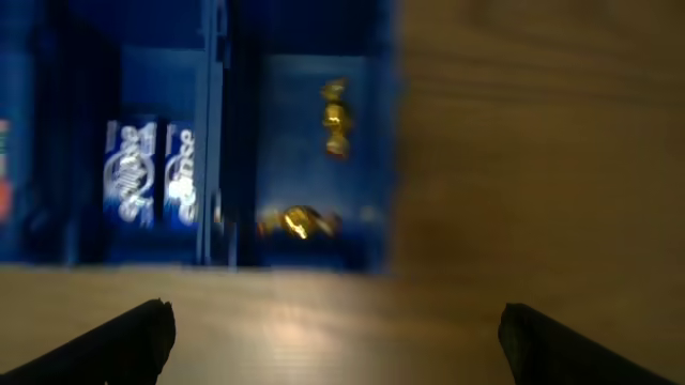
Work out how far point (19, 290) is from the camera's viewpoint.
Somewhere near 255 mm.
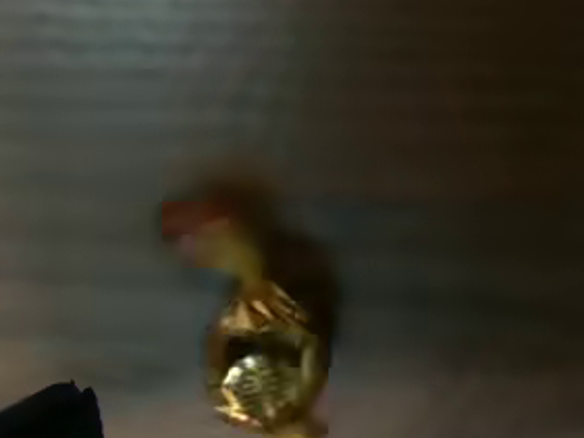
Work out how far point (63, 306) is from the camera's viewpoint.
Somewhere near 130 mm.
